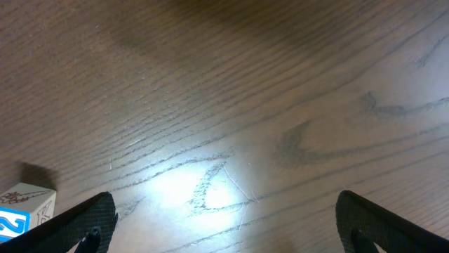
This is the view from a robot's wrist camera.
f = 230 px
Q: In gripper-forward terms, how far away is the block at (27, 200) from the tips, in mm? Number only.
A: 59
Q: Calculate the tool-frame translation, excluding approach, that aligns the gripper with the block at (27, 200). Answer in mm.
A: left: 148; down: 51
